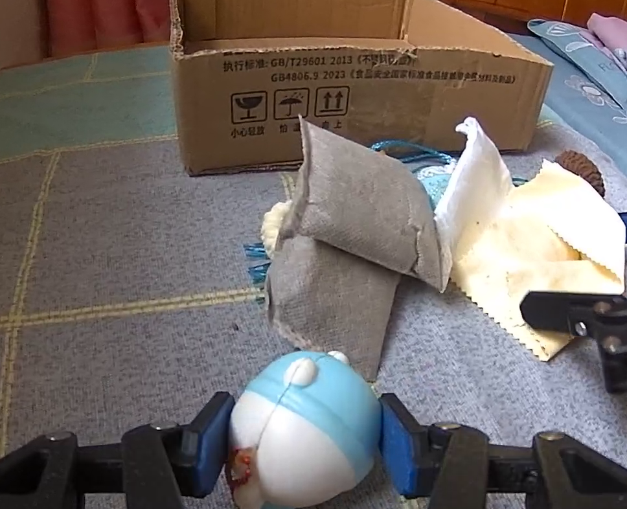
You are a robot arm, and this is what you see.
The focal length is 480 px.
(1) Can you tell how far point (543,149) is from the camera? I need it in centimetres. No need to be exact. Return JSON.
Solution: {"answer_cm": 35}
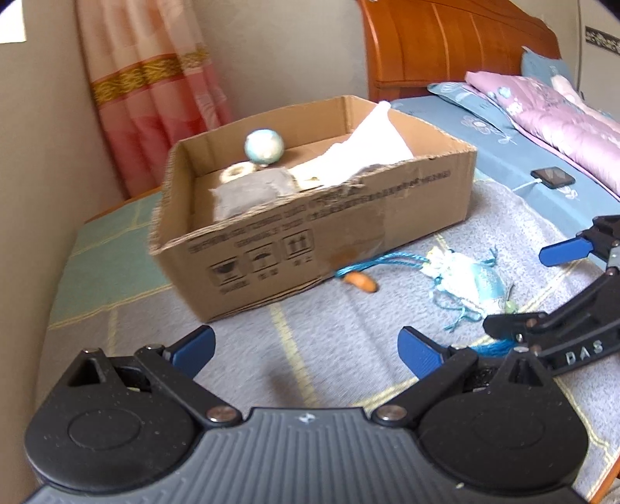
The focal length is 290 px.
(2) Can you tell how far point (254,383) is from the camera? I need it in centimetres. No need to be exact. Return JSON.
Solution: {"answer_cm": 17}
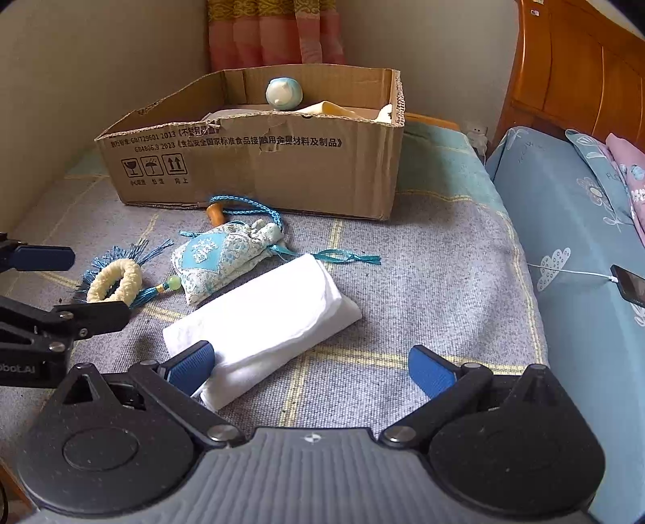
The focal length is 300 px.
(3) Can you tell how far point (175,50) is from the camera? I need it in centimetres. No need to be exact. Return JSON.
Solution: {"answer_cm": 48}
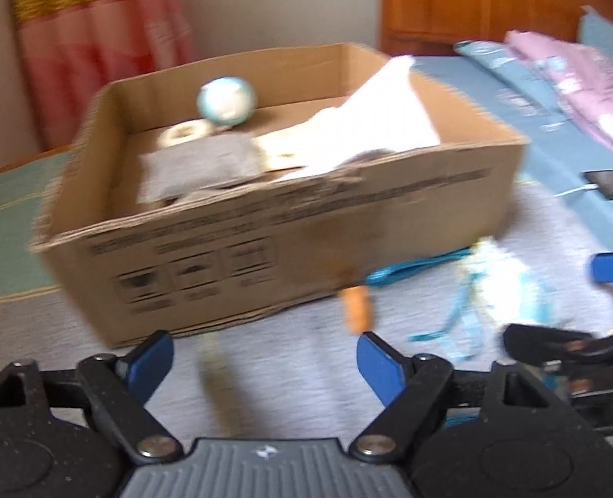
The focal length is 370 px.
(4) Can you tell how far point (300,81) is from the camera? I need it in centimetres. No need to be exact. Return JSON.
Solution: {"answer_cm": 35}
